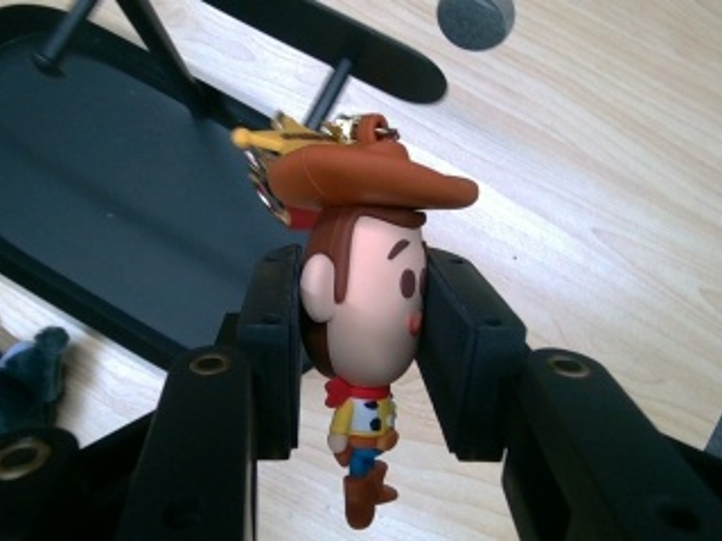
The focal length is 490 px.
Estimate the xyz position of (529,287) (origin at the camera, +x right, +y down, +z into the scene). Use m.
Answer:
(0.104, 0.011, 0.315)

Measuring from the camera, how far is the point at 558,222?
1.044 ft

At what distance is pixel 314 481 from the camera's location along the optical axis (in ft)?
0.983

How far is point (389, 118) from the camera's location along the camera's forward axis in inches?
12.33

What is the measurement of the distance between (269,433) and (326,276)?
29 mm

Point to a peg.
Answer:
(332, 93)

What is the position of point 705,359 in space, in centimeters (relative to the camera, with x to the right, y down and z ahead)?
(21.3, 5.5, 32.2)

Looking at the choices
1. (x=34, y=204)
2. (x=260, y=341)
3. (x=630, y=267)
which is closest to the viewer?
(x=260, y=341)

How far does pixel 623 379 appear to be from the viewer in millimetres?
317

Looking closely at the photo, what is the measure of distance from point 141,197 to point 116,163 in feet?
0.089

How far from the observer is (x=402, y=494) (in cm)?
30.3

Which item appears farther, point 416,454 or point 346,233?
point 416,454

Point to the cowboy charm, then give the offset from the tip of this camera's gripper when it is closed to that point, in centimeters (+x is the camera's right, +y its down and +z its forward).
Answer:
[362, 296], offset (0.1, -0.2, -2.3)

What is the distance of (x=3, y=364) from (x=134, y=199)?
0.401 ft

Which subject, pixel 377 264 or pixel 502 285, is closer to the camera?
pixel 377 264

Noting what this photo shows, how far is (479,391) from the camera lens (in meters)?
0.079

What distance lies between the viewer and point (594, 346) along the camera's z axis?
316mm

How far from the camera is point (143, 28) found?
0.214m

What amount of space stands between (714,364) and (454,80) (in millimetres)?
240
